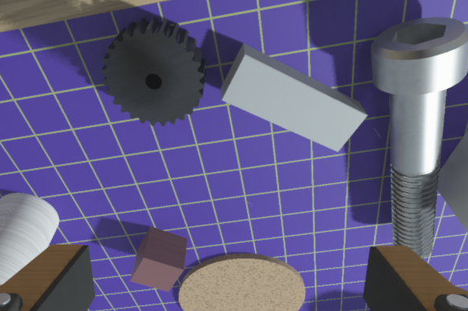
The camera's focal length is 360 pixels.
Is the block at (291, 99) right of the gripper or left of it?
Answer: right
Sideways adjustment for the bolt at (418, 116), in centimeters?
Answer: 7.0 cm to the right
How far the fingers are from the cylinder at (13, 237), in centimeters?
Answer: 11.7 cm
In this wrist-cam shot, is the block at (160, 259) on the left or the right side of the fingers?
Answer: left
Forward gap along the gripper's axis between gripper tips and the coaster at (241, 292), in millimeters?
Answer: 112 mm
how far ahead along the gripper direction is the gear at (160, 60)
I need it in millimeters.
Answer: 45 mm
